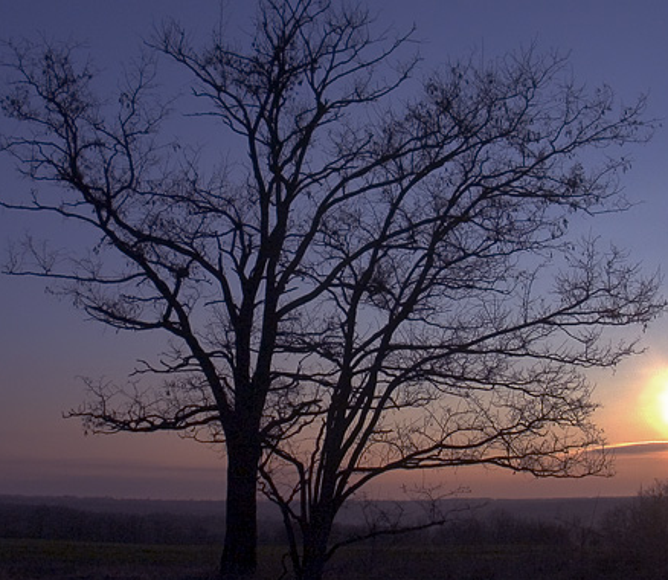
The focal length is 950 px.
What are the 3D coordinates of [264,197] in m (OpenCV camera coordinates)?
(-1.13, -1.51, 15.64)

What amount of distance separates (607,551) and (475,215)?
18.1ft

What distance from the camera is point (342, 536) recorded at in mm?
15084

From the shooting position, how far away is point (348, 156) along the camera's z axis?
15.4m

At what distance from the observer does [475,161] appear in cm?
1534

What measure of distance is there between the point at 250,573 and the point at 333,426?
269 cm

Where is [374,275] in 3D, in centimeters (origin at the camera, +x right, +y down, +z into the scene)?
(64, -23, 1514)

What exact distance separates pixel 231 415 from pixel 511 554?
16.4ft

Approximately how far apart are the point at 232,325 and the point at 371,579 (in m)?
4.44

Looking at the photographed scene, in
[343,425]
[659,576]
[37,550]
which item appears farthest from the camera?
[37,550]

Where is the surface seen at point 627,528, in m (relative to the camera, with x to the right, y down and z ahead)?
(4.60, 3.74, 14.82)

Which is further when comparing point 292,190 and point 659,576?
point 292,190

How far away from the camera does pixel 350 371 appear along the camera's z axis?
14.6m

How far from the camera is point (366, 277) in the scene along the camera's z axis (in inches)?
594

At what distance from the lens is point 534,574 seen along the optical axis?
12.9m

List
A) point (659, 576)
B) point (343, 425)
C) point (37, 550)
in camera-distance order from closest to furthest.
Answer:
point (659, 576)
point (343, 425)
point (37, 550)

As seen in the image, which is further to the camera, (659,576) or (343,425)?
(343,425)

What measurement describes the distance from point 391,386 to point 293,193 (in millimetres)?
3550

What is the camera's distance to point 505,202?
50.0ft

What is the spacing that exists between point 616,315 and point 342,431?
4.60m

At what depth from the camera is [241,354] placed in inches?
602

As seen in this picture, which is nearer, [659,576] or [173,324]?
[659,576]

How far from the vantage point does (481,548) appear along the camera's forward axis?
1617cm
